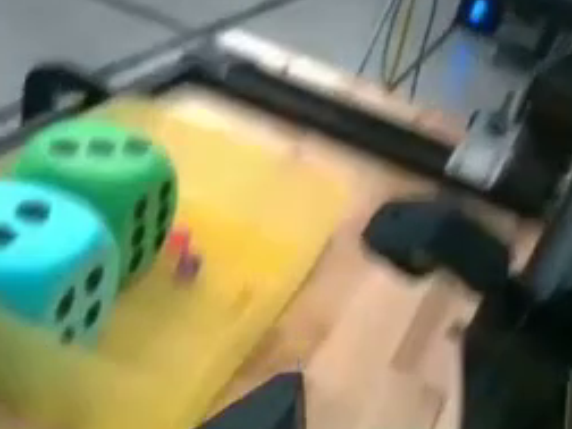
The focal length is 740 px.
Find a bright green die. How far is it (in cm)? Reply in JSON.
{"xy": [89, 157], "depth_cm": 43.4}
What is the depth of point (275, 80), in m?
0.779
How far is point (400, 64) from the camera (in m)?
1.370
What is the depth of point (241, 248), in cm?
54.3
